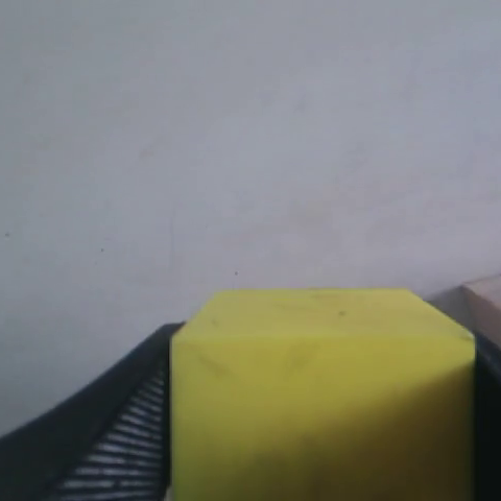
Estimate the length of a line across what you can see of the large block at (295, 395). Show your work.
Real span ≈ 5.8 cm
Opposite edges: (172, 395), (471, 395)
Span in pixels = 471 − 172 = 299 px
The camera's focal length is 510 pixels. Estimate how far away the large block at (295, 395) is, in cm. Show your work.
Distance = focal length × real span / span in pixels = 510 × 5.8 / 299 = 9.9 cm
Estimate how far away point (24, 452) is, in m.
0.07
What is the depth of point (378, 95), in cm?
25.9
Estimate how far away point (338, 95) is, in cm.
26.0
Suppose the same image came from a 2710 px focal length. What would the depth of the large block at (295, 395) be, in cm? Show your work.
Distance = focal length × real span / span in pixels = 2710 × 5.8 / 299 = 52.6 cm
